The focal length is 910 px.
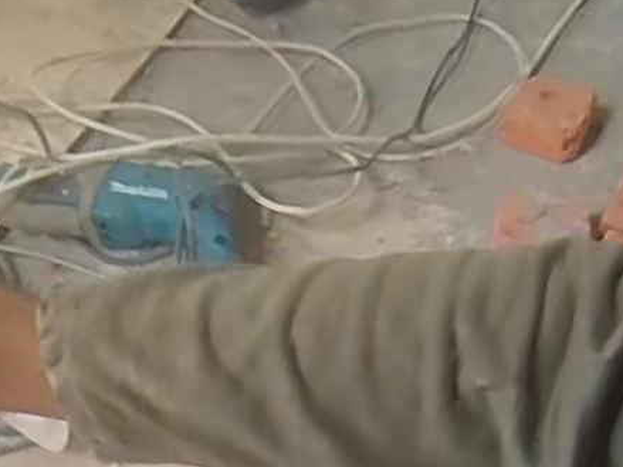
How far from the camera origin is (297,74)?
1205 mm

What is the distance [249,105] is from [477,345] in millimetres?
935

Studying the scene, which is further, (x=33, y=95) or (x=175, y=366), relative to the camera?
(x=33, y=95)

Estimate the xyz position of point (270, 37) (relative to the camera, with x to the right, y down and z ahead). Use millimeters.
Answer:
(-53, -259, 1255)

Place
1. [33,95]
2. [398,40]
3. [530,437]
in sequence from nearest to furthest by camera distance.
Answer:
[530,437]
[33,95]
[398,40]

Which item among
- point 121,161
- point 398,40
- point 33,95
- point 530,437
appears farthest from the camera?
point 398,40

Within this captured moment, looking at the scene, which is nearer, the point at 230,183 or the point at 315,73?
the point at 230,183

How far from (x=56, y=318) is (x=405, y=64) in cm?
96.4

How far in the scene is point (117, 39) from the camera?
1.263 meters

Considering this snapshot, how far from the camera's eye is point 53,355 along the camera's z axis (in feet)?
1.047

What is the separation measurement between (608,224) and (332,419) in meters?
0.739

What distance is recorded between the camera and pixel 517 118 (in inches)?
43.67

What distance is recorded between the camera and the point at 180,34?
1.264 meters

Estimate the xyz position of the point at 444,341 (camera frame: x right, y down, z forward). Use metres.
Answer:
(0.047, 0.038, 0.316)

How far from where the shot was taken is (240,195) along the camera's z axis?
1035 mm

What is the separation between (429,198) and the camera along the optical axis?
1075mm

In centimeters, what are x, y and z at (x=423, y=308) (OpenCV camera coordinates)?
(4.0, 2.7, 32.1)

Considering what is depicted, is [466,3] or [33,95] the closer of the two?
[33,95]

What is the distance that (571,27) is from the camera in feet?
4.174

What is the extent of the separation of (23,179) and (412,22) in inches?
22.19

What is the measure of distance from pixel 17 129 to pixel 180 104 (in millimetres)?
201

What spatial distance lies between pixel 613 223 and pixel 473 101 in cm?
27.9

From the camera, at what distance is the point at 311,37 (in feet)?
4.087
